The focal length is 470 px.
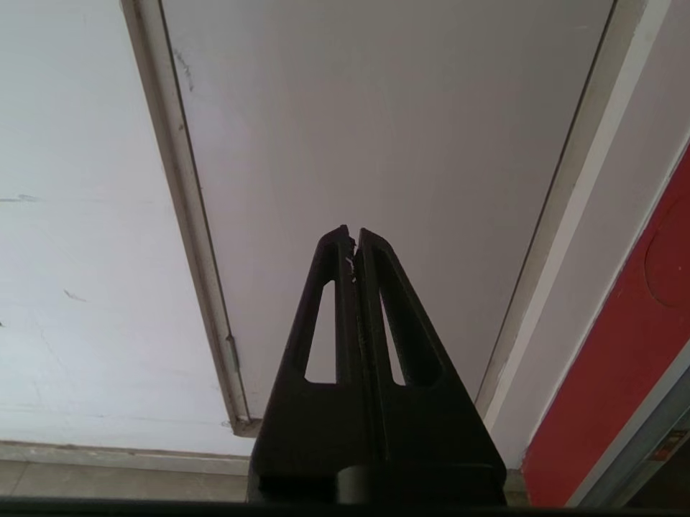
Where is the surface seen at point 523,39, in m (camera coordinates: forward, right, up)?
(0.554, 0.205, 0.254)

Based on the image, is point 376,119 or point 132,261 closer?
point 376,119

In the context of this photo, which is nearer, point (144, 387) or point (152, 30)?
point (152, 30)

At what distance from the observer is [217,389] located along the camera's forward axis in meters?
0.96

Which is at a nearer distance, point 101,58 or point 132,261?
point 101,58

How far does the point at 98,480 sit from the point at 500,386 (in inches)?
39.78

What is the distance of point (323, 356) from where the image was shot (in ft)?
2.89

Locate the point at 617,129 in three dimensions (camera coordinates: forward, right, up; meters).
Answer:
(0.585, 0.327, 0.156)

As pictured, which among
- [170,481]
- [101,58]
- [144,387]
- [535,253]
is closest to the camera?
[101,58]

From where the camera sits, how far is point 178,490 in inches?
44.30

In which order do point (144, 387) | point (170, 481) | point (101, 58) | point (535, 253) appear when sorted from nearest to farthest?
point (101, 58), point (535, 253), point (144, 387), point (170, 481)

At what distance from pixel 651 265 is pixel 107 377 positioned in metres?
0.98

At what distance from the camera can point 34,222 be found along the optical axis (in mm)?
681

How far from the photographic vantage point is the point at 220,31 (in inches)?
21.44

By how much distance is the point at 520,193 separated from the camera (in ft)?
2.24

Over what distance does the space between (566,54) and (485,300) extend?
1.319 ft

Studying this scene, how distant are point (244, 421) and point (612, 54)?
0.98 metres

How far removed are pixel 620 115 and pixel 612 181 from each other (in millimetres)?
88

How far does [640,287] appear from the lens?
668mm

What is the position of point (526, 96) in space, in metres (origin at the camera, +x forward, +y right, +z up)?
(0.596, 0.224, 0.202)

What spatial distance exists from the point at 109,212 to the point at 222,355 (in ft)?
1.25

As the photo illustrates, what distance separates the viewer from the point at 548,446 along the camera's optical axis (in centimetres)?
93.7

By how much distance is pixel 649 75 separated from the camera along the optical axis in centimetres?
54.3
